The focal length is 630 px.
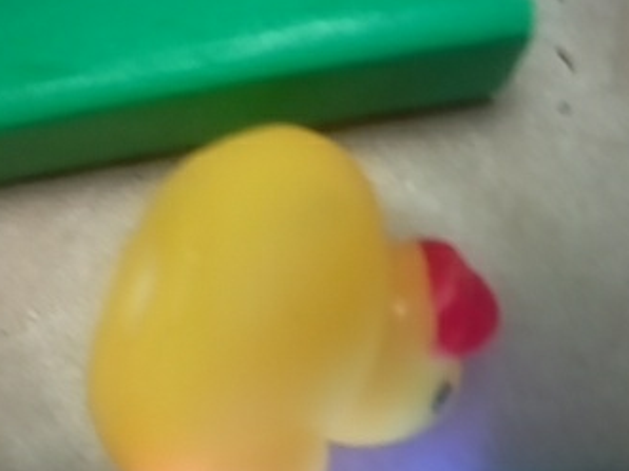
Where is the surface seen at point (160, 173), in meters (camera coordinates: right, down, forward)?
(-0.016, -0.007, 0.067)

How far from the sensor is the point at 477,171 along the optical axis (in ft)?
0.214

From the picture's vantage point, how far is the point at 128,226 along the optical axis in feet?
0.217

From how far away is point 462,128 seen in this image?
2.59 inches

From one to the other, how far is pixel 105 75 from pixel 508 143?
39 millimetres

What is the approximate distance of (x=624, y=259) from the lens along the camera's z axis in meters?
0.063

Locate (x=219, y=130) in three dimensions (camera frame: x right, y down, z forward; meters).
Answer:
(-0.009, -0.010, 0.063)

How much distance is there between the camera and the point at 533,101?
0.066 meters

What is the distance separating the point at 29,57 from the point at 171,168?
1.8cm

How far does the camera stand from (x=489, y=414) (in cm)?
6.2

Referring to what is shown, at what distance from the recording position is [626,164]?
0.064 metres

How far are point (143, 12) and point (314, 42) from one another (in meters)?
0.014

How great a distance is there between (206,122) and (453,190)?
0.084 ft

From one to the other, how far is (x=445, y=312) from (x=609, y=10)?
3.6 centimetres

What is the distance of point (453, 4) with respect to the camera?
0.052m

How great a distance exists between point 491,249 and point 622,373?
0.018 metres

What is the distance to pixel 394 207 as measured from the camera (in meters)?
0.065

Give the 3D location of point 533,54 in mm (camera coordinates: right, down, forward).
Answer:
(22, -19, 66)
